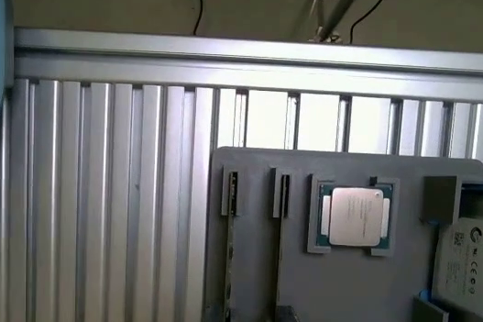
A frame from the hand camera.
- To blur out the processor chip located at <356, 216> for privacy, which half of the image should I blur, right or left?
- right
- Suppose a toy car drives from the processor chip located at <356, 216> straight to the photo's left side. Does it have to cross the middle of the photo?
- yes
